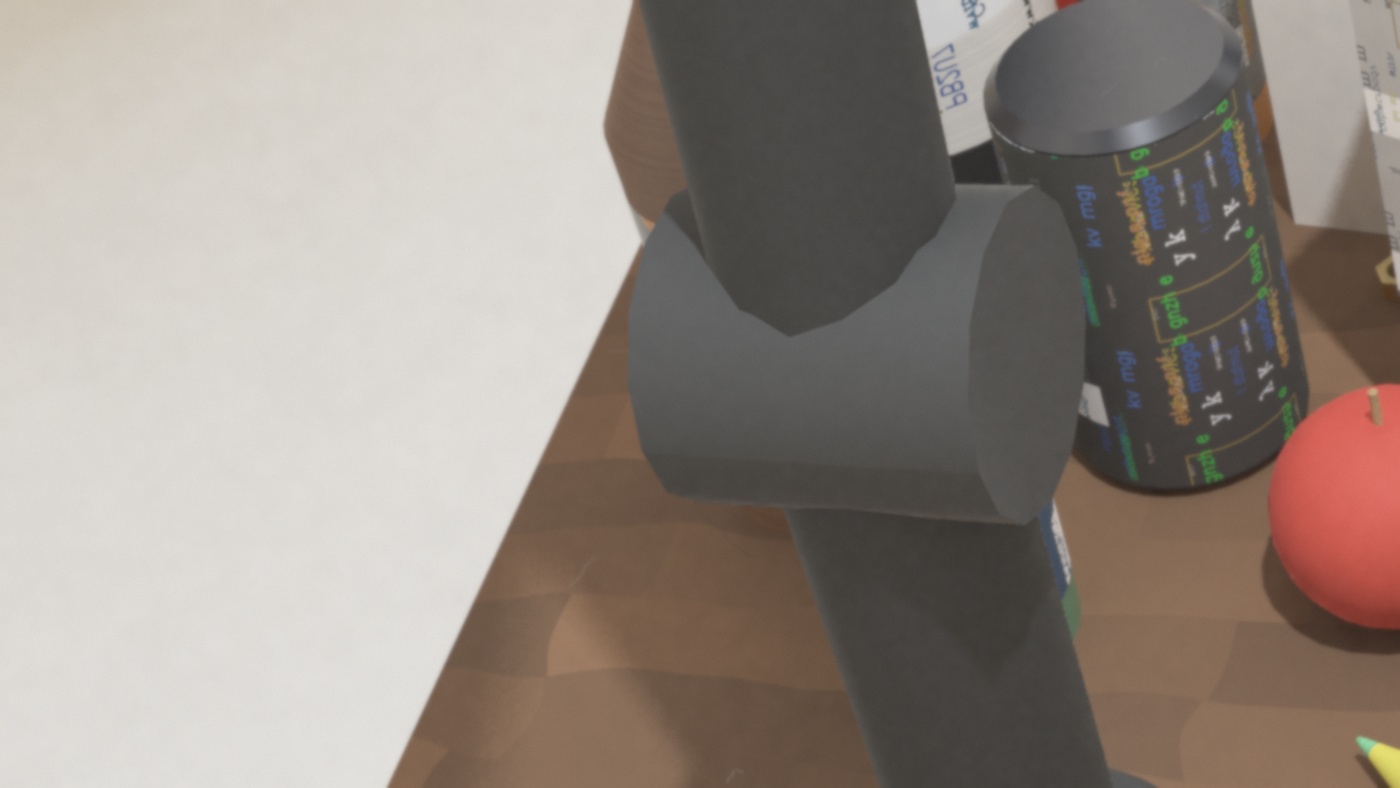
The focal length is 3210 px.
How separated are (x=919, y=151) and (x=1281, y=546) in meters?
0.246

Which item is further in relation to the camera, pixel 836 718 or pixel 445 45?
pixel 445 45

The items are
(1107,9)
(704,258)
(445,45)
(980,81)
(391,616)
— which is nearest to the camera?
(704,258)

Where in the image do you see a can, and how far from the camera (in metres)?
[1159, 234], 0.801 metres

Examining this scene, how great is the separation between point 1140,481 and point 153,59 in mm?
1706

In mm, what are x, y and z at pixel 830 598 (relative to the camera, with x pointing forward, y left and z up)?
(645, -26, -41)

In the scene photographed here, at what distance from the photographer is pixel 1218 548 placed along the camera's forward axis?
0.842 meters

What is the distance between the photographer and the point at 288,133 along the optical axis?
7.626 feet

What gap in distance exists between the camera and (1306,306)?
2.968 ft

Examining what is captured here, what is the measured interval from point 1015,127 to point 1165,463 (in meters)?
0.109

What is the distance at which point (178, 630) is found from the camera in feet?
6.357

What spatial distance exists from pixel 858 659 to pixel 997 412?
8.1cm

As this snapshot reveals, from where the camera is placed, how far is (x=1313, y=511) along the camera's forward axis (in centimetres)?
77.7

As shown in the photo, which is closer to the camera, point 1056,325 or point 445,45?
point 1056,325

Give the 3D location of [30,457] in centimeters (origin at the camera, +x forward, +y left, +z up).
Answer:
(211.1, 44.0, -4.2)

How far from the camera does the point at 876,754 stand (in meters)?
0.680

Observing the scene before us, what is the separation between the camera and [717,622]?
87.2 centimetres

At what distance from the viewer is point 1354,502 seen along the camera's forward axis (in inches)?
30.31
